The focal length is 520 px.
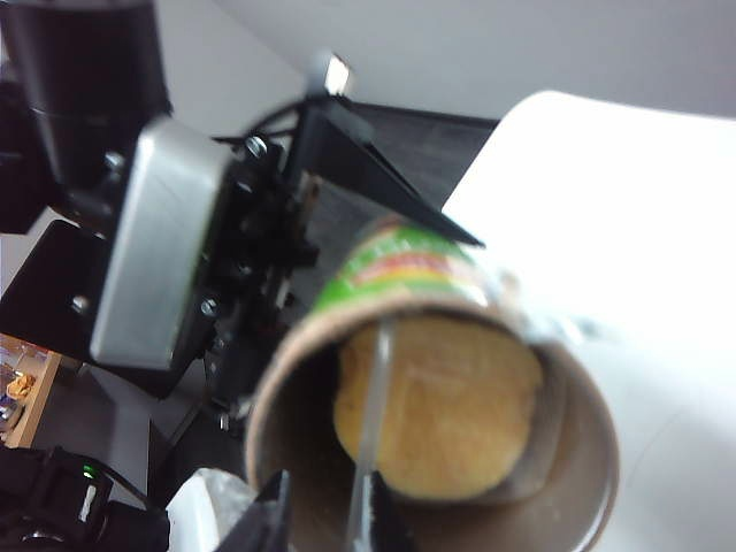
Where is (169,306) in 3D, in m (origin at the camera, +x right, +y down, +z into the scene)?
(-0.065, 0.010, 0.167)

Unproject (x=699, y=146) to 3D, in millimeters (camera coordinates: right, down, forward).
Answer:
(238, -93, 384)

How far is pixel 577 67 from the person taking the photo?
3.838 ft

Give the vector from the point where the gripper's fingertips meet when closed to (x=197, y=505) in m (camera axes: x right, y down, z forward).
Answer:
(-0.182, 0.211, 0.470)

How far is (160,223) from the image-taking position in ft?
0.506

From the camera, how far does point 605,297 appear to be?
0.380 meters

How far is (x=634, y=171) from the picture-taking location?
1.378 ft

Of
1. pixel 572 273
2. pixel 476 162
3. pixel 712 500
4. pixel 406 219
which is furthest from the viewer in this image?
pixel 476 162

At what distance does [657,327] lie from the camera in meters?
0.339

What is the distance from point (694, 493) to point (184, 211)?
0.288 m

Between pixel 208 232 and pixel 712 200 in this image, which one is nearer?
pixel 208 232

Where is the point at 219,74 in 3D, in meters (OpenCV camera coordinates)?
(-0.768, -0.989, 2.594)

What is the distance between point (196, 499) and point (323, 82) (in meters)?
0.510

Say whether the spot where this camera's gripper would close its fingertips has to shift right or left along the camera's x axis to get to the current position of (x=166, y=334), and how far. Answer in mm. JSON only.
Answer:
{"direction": "left", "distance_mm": 59}

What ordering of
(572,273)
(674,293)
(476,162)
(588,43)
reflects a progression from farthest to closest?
(588,43), (476,162), (572,273), (674,293)

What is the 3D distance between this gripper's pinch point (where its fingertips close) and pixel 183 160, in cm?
10.2

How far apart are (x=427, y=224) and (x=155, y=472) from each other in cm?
305.8

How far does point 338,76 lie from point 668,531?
283 mm

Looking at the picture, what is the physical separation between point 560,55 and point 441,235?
113.5 cm

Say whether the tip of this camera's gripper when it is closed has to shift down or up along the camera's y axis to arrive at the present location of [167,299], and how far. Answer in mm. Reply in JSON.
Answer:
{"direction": "up", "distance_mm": 29}

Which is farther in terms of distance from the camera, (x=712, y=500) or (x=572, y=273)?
(x=572, y=273)

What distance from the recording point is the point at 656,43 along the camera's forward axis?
3.092 ft

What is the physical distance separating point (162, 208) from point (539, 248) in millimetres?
366

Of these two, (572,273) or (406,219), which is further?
(572,273)

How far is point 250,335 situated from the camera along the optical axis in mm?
250

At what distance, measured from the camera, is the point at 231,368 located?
24.7cm

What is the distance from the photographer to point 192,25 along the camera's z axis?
8.106 feet
